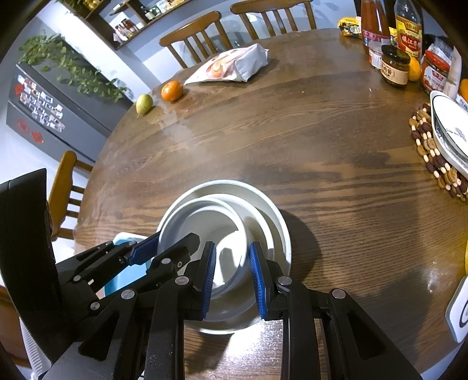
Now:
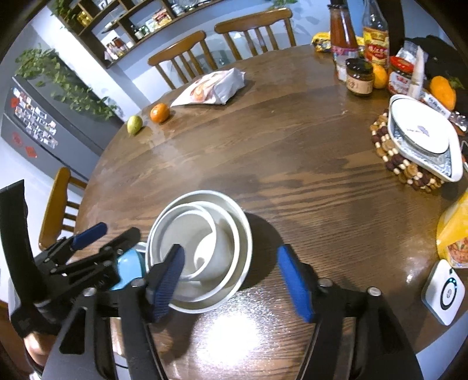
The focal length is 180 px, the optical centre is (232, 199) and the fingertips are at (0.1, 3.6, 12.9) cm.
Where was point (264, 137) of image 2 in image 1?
[293, 119]
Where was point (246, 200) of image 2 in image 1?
[274, 193]
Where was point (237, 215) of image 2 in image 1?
[268, 213]
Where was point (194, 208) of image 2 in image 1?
[215, 204]
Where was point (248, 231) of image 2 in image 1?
[285, 233]
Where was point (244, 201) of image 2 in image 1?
[272, 193]
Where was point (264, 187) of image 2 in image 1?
[296, 178]
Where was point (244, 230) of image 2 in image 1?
[278, 232]
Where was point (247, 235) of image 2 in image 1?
[282, 237]
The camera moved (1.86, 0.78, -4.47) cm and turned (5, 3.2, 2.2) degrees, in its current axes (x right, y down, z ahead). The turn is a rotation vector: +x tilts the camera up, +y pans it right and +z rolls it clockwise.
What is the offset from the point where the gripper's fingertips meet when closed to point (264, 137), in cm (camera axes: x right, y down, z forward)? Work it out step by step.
Same point in image 1: (293, 119)
Lens distortion: too large to triangulate
Depth by eye ~ 29.5 cm
Right of the camera ~ 5.5 cm
Down from the camera ~ -10.8 cm
Offset = (right, down, depth) - fingertips = (5.5, -10.8, 29.5) - (0.1, 3.6, 12.9) = (5.4, -14.4, 16.6) cm
Between the fingers? no
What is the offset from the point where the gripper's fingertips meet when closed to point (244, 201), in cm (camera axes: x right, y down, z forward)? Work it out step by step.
Same point in image 1: (272, 193)
Lens distortion: small
Corrected for the turn = (272, 193) rotated by (-5, -3.2, -2.2) degrees = (262, 207)
Disparity in x = 262 - 244 = 18 px
Pixels from centre = 262 - 232 = 30 px
Depth = (focal length * move right - pixels from centre * move ahead) / disparity = (180 * 1.86 - 30 * (-4.47)) / 18 = (334.8 - (-134.1)) / 18 = 468.9 / 18 = 26.0 cm
Right of the camera = (x - centre x) * depth / focal length = (244 - 232) * 26.0 / 180 = 1.7 cm
Down from the camera = (y - centre y) * depth / focal length = (201 - 199) * 26.0 / 180 = 0.3 cm
Offset = (right, down, depth) - fingertips = (1.7, 0.3, 26.0) - (0.1, 3.6, 12.9) = (1.6, -3.3, 13.1) cm
Between the fingers? no
